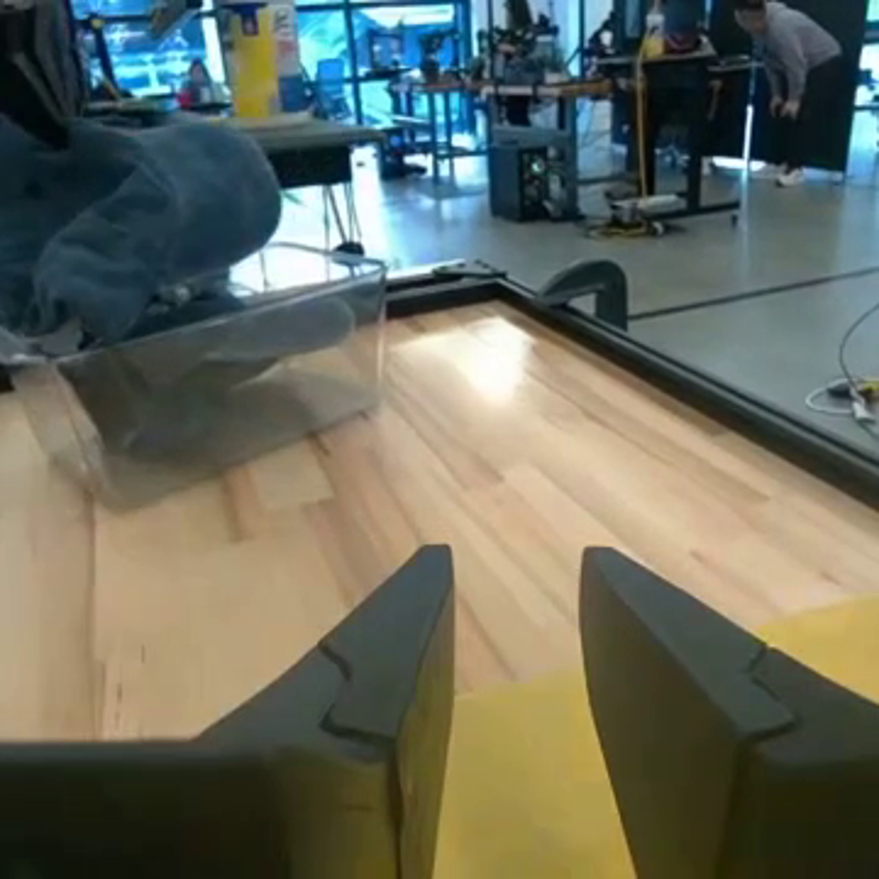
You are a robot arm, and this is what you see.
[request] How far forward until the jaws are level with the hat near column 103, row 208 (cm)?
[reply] 35.4 cm.
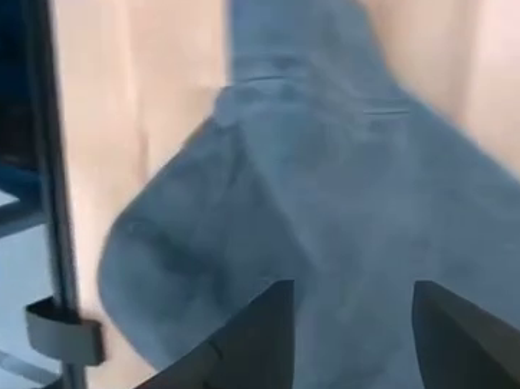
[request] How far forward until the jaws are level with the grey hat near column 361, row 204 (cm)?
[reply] 8.2 cm.
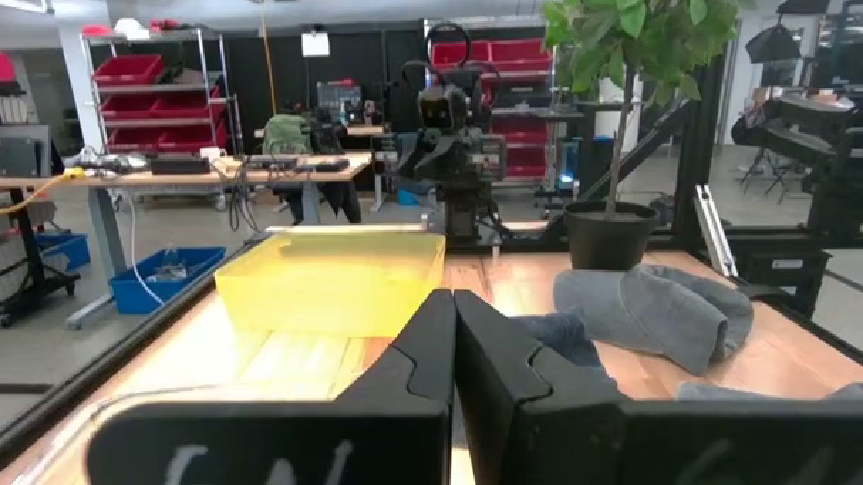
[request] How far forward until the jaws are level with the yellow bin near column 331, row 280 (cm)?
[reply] 37.1 cm.
